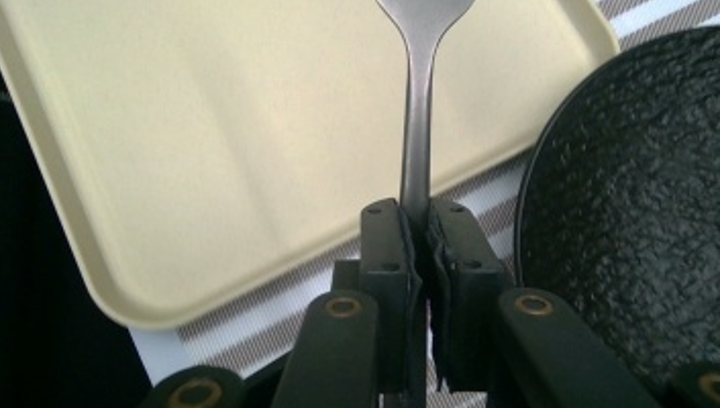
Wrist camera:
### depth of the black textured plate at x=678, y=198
196 millimetres

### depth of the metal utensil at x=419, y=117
97 millimetres

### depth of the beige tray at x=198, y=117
222 millimetres

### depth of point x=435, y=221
95 millimetres

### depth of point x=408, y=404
87 millimetres

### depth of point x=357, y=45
225 millimetres

